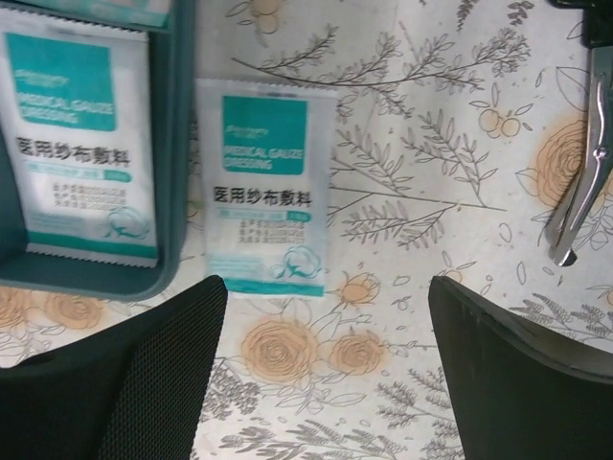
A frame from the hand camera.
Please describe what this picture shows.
A medical gauze dressing packet lies on a floral-patterned surface beside a tray holding similar packets, with a metal and black tool at the right and two dark gripper fingers at the lower edge.
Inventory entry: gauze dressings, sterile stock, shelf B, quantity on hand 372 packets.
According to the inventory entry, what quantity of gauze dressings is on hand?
The quantity on hand is 372 packets.
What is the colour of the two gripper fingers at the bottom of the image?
Black or very dark grey.
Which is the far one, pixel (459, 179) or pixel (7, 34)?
Pixel (459, 179).
